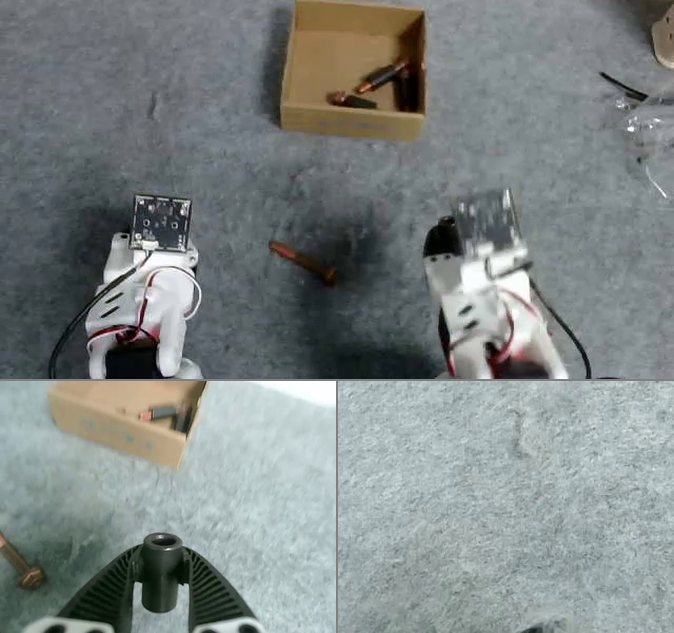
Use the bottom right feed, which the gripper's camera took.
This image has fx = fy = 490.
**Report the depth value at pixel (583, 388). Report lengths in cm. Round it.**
29 cm.

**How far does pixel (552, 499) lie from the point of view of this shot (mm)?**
249 mm.

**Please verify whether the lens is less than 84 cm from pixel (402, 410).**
Yep.

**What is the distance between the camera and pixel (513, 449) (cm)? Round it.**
28 cm.

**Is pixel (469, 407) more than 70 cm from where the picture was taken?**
Nope.

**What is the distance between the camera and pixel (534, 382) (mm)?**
315 mm.

